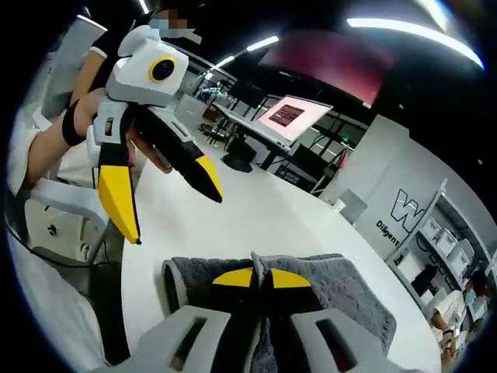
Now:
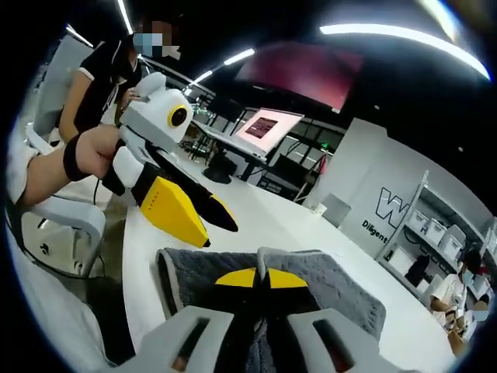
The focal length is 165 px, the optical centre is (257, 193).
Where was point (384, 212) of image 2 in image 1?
[398, 215]
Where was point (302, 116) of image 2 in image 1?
[330, 108]
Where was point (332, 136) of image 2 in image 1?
[354, 131]
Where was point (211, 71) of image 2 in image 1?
[233, 57]
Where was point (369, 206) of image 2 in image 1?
[385, 206]
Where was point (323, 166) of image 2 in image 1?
[343, 160]
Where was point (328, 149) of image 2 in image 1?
[348, 143]
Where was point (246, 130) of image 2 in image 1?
[270, 117]
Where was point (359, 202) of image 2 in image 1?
[375, 201]
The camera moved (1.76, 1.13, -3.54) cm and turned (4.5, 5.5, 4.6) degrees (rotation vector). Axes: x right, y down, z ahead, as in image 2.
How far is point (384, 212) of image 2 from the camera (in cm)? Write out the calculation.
Match in image 1: (398, 215)
Lens distortion: too large to triangulate
Estimated depth ≈ 204.1 cm
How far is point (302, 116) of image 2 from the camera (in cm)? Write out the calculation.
Match in image 1: (330, 108)
Lens distortion: too large to triangulate
Estimated depth ≈ 58.5 cm
